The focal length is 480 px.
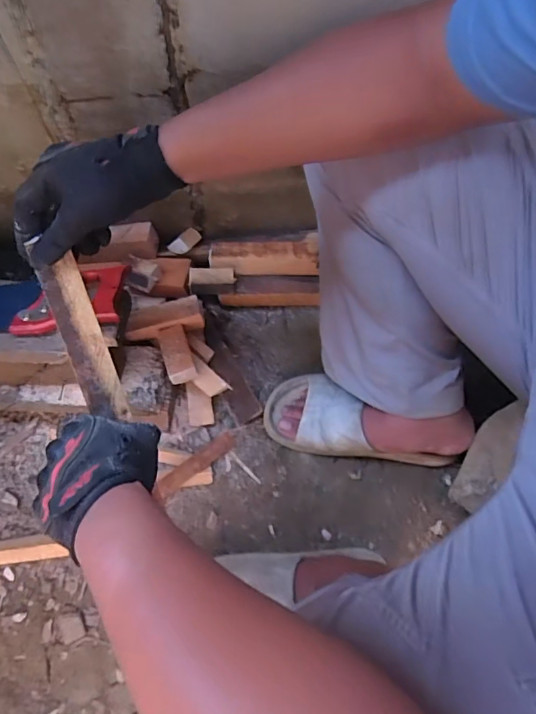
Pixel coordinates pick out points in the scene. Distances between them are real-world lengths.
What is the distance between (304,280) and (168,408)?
298 mm

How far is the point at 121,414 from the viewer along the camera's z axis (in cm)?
46.7

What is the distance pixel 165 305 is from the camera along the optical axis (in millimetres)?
735

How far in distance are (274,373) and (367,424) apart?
0.181m

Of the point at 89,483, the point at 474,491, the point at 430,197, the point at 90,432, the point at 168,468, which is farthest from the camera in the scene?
the point at 168,468

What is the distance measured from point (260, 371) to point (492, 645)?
0.538 metres

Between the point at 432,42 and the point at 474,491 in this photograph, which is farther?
the point at 474,491

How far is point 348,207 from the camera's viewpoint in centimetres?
47.8

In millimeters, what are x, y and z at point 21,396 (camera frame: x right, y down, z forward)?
(-365, 56, 682)

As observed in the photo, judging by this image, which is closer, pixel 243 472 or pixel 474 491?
pixel 474 491

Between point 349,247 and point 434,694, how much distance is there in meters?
0.377

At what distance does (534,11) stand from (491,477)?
0.544 metres

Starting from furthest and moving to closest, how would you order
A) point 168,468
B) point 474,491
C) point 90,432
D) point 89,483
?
point 168,468 → point 474,491 → point 90,432 → point 89,483

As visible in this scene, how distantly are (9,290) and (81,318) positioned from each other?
0.242 m

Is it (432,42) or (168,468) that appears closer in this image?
(432,42)

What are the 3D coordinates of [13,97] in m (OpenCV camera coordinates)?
(-0.299, -0.306, 0.489)

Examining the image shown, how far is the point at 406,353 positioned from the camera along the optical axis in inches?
23.99

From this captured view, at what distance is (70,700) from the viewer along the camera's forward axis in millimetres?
692

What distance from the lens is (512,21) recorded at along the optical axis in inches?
10.89

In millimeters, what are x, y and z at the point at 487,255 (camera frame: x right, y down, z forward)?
(195, -96, 447)

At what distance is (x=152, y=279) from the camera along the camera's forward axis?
2.448 feet

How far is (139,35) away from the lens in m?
0.422

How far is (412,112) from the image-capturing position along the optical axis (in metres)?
0.362
